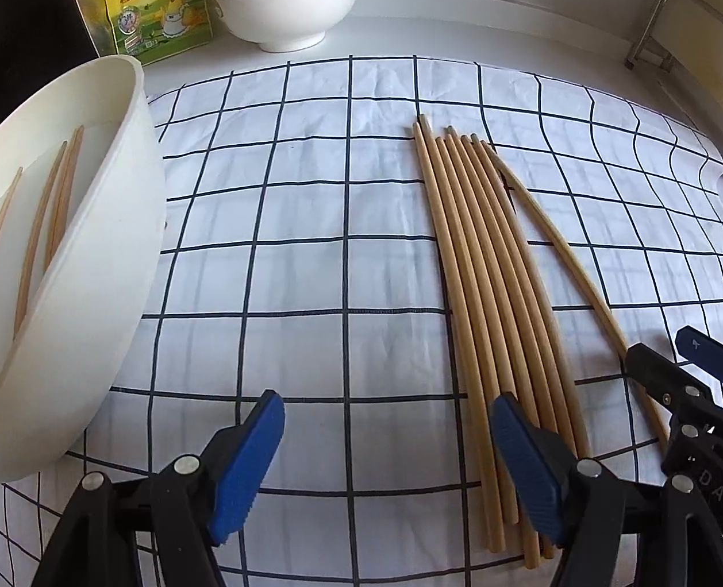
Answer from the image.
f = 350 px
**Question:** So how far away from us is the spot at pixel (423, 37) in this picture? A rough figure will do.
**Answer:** 29 cm

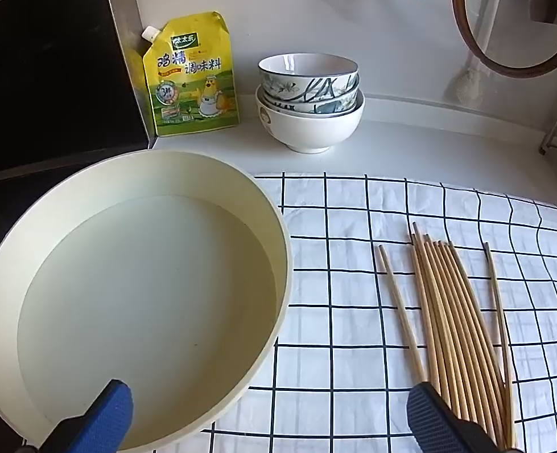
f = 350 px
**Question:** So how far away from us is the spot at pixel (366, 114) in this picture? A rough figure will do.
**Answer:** 51 cm

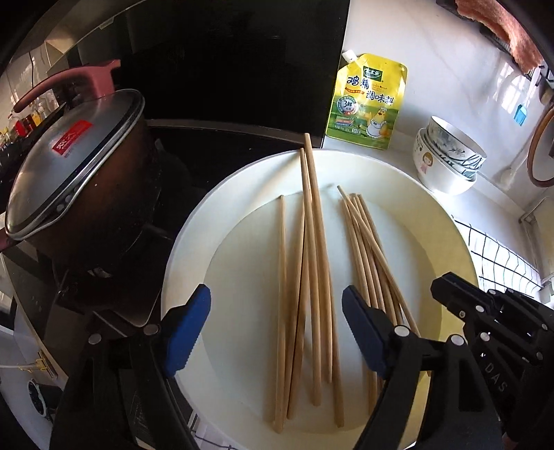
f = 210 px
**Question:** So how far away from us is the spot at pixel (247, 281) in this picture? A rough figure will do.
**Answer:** 19 cm

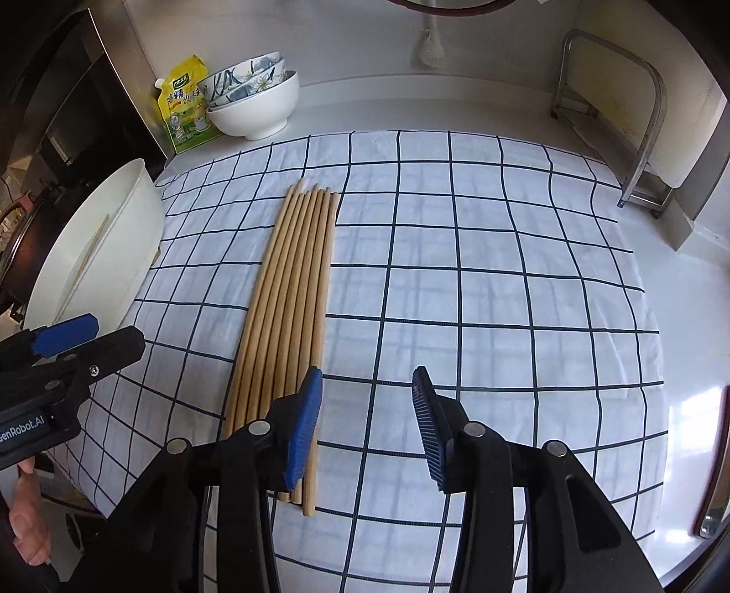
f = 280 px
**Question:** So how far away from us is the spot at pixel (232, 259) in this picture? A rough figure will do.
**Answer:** 21 cm

